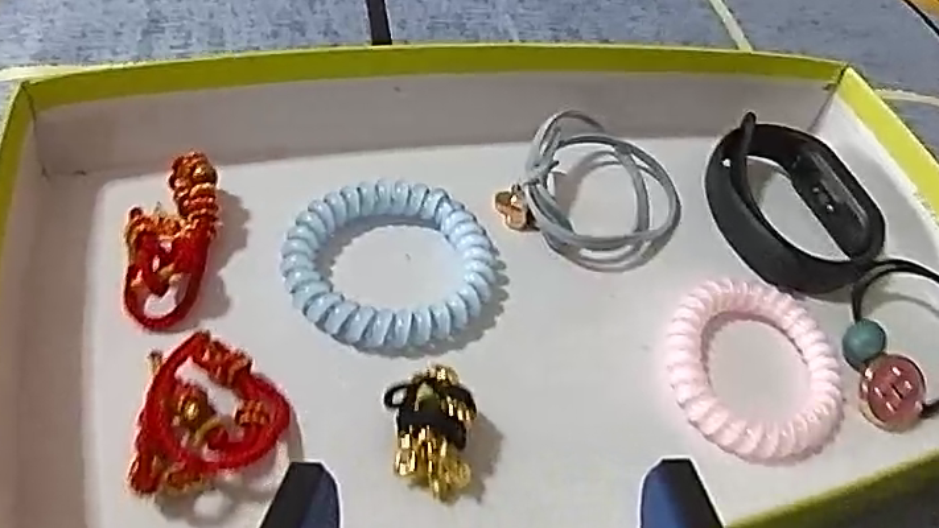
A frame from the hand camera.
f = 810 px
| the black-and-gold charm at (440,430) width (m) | 0.017 |
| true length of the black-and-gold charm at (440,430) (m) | 0.028 |
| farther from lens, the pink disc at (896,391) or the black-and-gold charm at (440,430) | pink disc |
